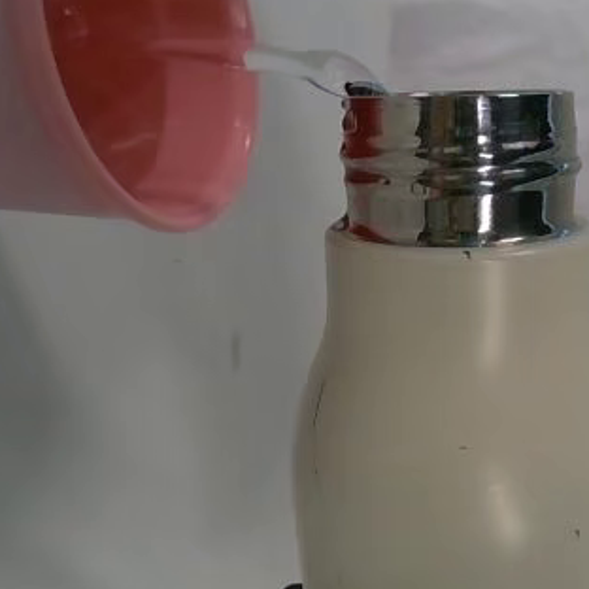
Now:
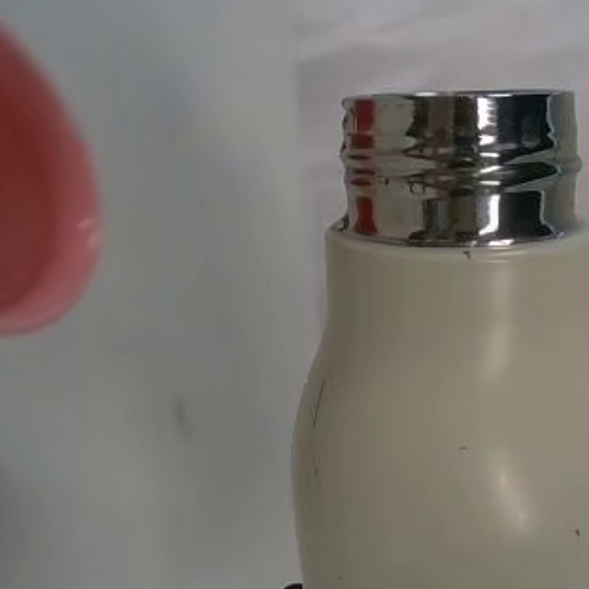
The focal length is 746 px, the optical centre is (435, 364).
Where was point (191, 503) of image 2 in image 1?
[236, 435]
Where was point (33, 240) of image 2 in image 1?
[186, 135]
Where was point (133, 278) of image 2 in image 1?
hidden
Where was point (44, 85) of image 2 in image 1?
out of view
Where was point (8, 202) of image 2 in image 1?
[164, 90]
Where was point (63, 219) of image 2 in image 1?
[221, 119]
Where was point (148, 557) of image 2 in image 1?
[191, 483]
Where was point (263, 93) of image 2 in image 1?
[360, 30]
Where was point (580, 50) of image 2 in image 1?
out of view
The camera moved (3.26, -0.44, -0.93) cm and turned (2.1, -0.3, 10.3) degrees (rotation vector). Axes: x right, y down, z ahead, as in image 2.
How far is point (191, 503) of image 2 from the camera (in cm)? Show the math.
In image 1: (236, 435)
Lens distortion: small
With the camera's turn undone = (236, 435) rotated by (-2.1, 0.3, -10.3) degrees = (258, 497)
Shift in x = 258 − 191 = 67 px
Pixels from centre = 258 − 435 = -177 px
Depth = (focal length × move right − pixels from centre × move ahead) / shift = (746 × 3.26 − (-177) × (-0.93)) / 67 = (2431.96 − 164.61) / 67 = 2267.35 / 67 = 33.8 cm
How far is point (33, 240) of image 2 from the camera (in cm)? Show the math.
In image 1: (186, 135)
Lens distortion: small
With the camera's turn undone = (186, 135) rotated by (-2.1, 0.3, -10.3) degrees = (159, 212)
Shift in x = 159 − 33 = 126 px
Pixels from centre = 159 − 435 = -276 px
Depth = (focal length × move right − pixels from centre × move ahead) / shift = (746 × 3.26 − (-276) × (-0.93)) / 126 = (2431.96 − 256.68) / 126 = 2175.28 / 126 = 17.3 cm
